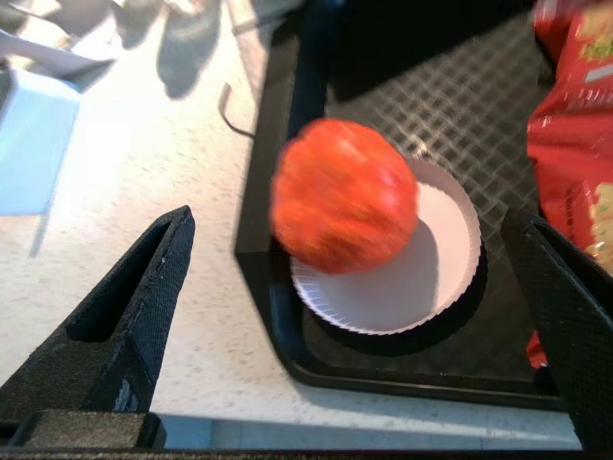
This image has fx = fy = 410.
Check whether the distance from the camera to pixel 32,32 is below 100 cm. True or false? true
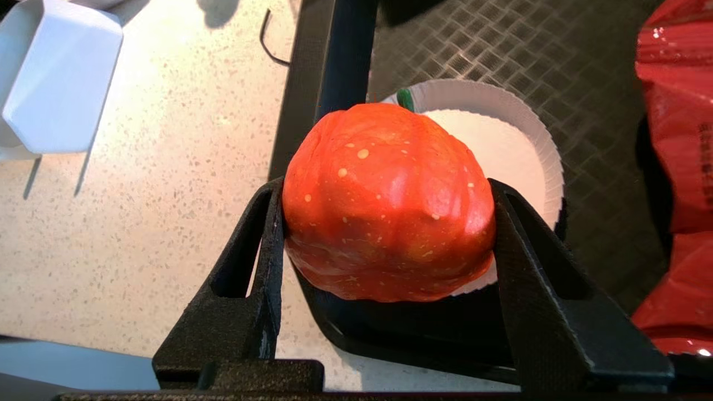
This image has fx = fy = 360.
Check whether the distance from the camera to the red plastic bag at pixel 676,139 is below 6.9 cm. True or false? false
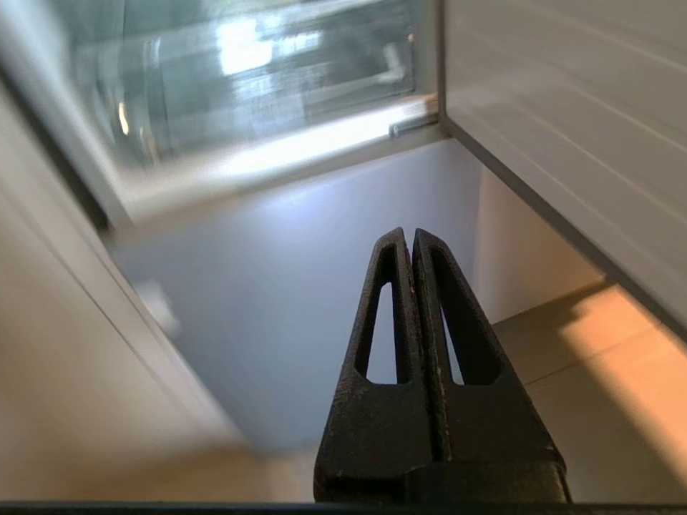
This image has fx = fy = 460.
Check whether the distance from the camera to pixel 476,135 is below 120 cm. True or false? true
